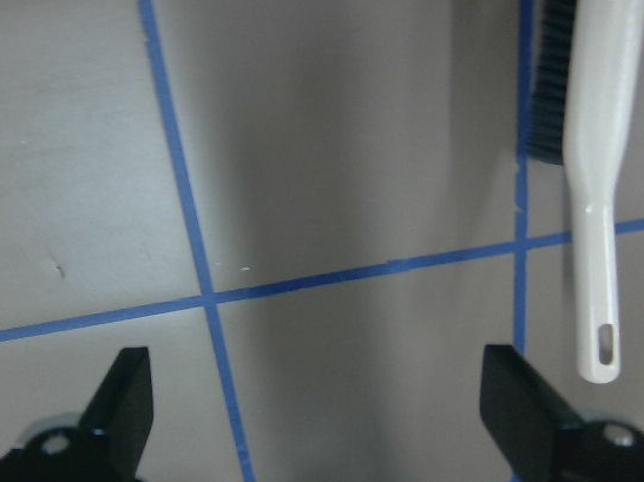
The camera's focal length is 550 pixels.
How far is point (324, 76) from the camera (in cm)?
36.6
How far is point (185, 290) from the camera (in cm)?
41.6
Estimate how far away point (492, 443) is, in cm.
48.9
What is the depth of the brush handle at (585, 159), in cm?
33.4
